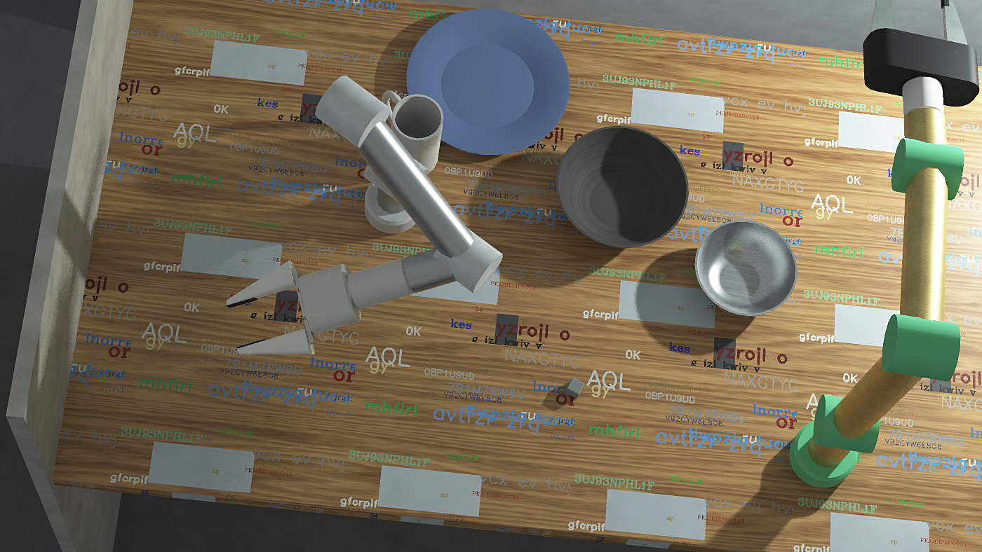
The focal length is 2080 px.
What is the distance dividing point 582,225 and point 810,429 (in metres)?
0.397

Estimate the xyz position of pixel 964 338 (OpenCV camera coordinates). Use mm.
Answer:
(624, 83, 2740)

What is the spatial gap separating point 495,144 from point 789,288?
433mm

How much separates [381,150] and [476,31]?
581mm

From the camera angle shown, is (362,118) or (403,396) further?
(403,396)

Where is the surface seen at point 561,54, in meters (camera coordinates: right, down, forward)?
(0.096, -0.300, 2.825)

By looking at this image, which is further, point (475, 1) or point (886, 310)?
point (475, 1)

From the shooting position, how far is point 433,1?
334.5 cm

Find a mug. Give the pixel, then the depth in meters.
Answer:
(416, 125), 2.756 meters

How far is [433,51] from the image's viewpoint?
2.819 metres

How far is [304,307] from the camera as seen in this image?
7.898 feet

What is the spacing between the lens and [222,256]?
2694mm

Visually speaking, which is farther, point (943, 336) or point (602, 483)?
point (602, 483)

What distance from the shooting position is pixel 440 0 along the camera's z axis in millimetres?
3341

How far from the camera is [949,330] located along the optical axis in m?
2.197

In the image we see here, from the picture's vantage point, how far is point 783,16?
3299 millimetres

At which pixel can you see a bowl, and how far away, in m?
(622, 186), 2.776 m

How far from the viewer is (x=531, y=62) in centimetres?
283.1

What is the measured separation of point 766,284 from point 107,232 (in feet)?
2.829
